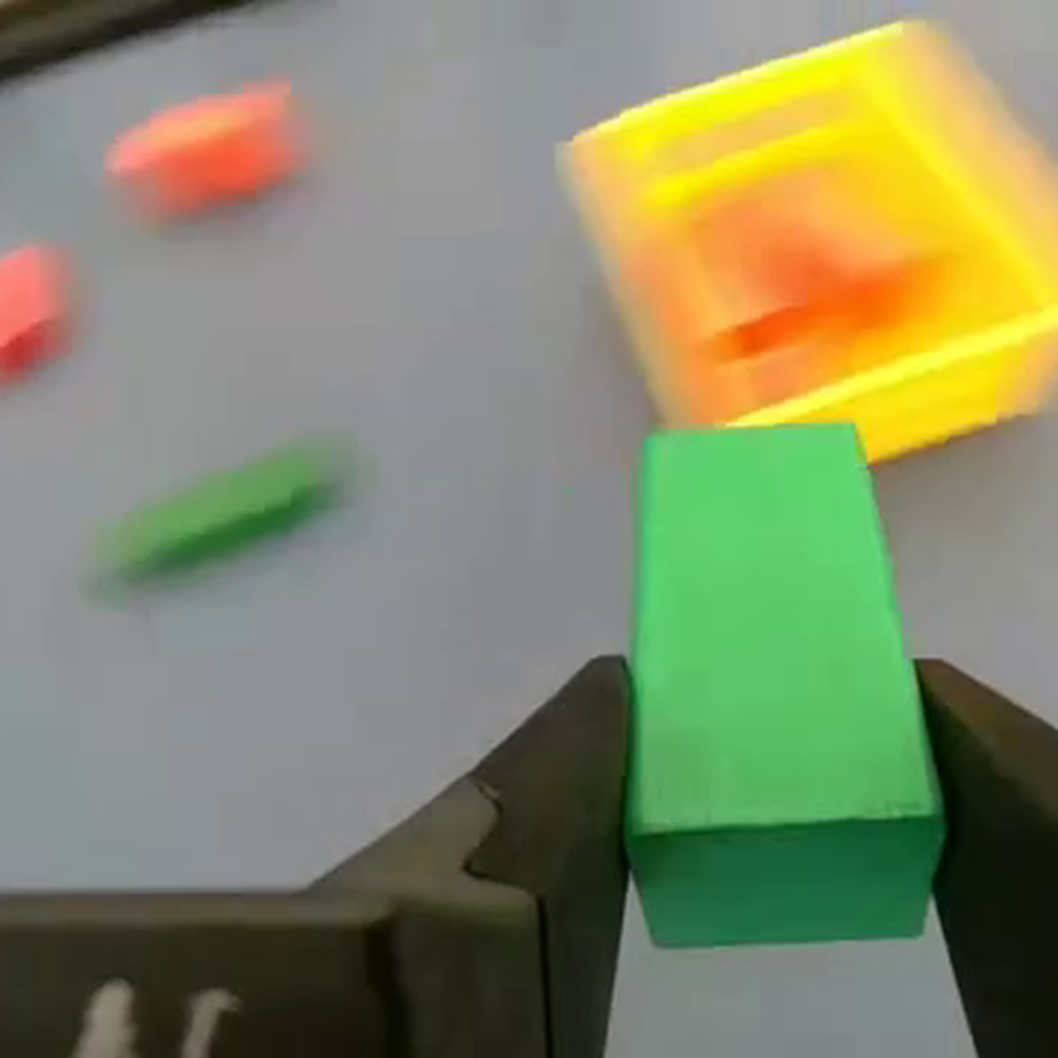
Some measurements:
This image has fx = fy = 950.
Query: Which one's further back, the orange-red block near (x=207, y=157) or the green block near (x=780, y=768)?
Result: orange-red block
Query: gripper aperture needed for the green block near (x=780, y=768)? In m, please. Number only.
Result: 0.029
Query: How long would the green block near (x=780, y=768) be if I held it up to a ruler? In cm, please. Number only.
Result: 6.2
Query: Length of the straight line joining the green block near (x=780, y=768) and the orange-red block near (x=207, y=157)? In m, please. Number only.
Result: 0.450
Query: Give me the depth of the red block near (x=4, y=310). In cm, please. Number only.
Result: 40.0
